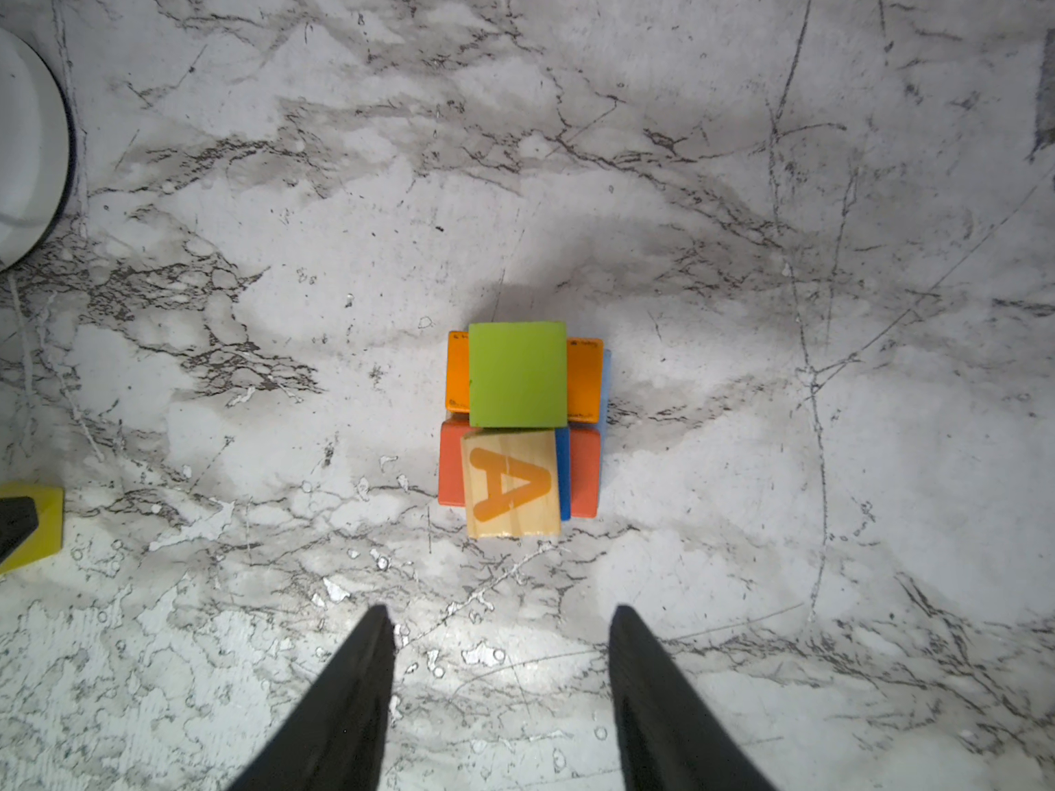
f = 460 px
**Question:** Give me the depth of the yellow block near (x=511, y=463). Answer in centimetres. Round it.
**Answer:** 14

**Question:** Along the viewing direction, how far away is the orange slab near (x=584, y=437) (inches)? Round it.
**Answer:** 7

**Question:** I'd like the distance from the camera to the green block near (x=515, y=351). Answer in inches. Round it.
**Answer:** 6

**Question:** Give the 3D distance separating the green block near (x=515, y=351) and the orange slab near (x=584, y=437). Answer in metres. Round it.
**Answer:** 0.05

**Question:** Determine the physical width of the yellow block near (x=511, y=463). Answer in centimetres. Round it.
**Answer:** 3

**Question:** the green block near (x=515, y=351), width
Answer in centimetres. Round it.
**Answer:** 3

